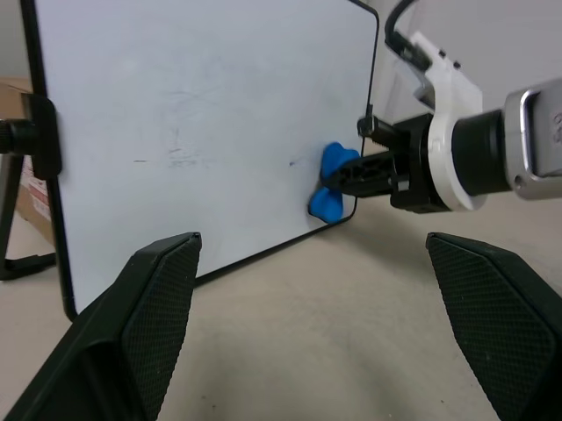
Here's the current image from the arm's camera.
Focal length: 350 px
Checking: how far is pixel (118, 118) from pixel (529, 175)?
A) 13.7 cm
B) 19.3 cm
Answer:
B) 19.3 cm
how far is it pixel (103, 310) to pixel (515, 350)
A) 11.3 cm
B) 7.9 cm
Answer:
B) 7.9 cm
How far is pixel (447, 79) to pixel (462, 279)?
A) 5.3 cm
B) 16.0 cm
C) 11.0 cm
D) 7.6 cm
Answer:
B) 16.0 cm
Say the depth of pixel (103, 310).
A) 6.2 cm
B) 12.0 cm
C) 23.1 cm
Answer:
A) 6.2 cm
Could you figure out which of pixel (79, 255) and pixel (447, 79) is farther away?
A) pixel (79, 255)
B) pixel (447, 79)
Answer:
B) pixel (447, 79)
